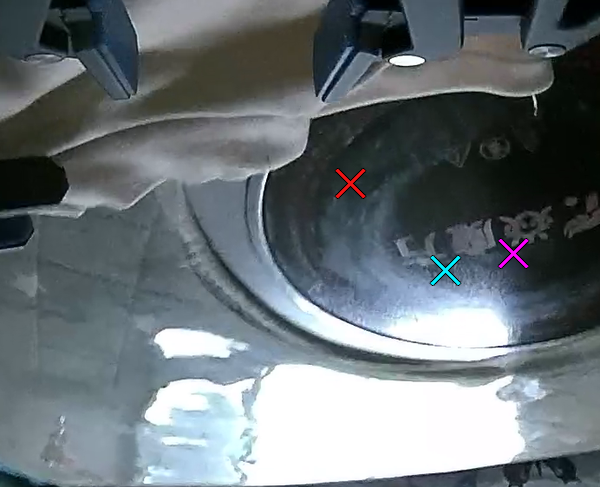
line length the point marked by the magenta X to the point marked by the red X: 10 centimeters.
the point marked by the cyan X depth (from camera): 32 centimeters.
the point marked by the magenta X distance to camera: 31 centimeters.
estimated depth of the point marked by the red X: 27 centimeters.
